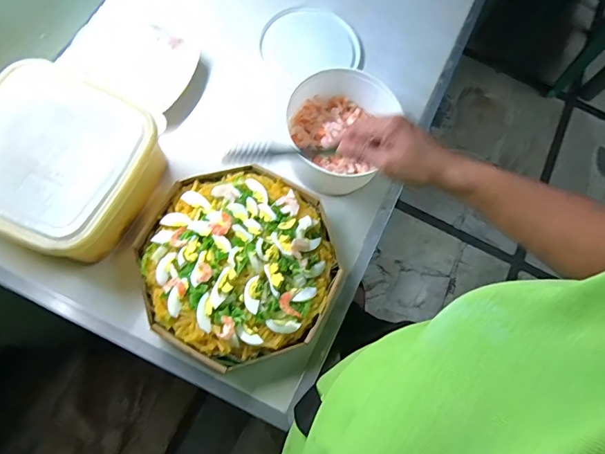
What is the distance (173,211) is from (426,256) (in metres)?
0.985

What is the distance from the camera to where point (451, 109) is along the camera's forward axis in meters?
1.488

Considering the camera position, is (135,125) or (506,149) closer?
(135,125)

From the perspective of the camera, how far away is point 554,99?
1.517 meters

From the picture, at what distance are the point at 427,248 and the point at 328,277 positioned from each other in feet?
2.871

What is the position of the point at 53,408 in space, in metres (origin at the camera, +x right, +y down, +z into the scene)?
(-0.644, 0.469, 1.081)

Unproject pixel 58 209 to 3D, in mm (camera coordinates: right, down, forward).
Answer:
(-283, -20, 485)

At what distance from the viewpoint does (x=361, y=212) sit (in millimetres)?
631

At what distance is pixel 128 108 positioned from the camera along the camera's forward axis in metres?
0.521

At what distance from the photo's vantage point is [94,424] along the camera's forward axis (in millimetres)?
1126

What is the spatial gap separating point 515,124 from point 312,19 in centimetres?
106.7

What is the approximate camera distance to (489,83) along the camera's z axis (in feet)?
5.014

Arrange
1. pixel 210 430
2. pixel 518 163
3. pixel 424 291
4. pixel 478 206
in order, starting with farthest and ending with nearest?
pixel 518 163, pixel 424 291, pixel 210 430, pixel 478 206

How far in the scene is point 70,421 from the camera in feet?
3.606

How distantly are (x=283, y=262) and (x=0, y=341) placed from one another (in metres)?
0.832

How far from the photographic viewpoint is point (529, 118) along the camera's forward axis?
1493 mm

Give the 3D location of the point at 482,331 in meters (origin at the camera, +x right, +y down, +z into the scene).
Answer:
(0.101, 0.059, 0.234)

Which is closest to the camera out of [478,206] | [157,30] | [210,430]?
[478,206]

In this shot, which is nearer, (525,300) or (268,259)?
(525,300)

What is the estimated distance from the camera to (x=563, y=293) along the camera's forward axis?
0.738ft

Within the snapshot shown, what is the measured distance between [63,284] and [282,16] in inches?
22.03

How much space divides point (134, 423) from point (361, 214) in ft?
3.091

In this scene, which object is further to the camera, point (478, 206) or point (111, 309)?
point (111, 309)
